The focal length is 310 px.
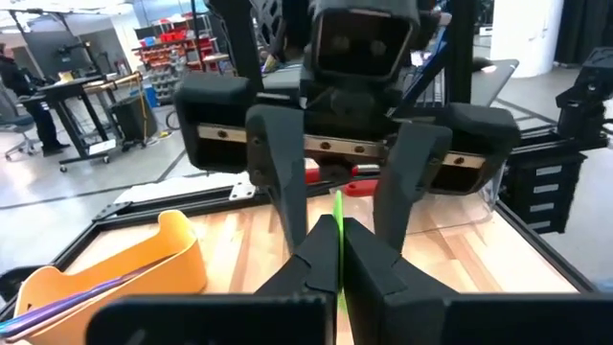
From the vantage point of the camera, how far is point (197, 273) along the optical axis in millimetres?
416

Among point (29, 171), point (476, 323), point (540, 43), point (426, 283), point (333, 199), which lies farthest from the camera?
point (29, 171)

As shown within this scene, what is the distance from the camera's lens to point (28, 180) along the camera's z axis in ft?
11.906

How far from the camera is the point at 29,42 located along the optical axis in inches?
134.81

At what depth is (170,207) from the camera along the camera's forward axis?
655 millimetres

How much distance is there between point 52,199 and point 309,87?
3779mm

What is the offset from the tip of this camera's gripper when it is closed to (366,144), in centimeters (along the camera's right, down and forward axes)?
(2.3, -3.7, 6.8)

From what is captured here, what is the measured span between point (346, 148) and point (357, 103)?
2.6 cm

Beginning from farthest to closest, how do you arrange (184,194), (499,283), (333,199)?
(184,194) → (333,199) → (499,283)

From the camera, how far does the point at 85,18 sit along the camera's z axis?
3.878 meters

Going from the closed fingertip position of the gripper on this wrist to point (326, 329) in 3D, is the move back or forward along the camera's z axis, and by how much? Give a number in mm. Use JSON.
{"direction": "back", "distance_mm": 71}

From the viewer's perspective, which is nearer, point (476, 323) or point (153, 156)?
point (476, 323)

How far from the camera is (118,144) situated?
393.2cm

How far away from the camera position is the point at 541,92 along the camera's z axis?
3112 mm

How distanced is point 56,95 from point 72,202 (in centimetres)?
148.9

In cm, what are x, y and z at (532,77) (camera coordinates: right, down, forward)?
(259.5, -114.6, 357.5)

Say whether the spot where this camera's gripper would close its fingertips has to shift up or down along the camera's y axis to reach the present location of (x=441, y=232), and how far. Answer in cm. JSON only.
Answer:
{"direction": "down", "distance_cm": 6.4}

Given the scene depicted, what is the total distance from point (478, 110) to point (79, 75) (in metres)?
4.746

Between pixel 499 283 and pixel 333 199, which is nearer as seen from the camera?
pixel 499 283

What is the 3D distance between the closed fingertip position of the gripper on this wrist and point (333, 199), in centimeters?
47.5

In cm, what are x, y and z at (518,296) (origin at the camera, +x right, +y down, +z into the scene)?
(2.4, 1.4, 3.6)

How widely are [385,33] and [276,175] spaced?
84 mm

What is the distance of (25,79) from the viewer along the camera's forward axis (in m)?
3.614

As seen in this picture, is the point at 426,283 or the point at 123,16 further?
the point at 123,16

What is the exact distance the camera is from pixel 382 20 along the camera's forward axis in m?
0.138

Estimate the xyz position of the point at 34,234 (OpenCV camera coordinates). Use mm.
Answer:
(-2182, 467, 2441)

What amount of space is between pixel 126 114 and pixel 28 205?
4.884 ft
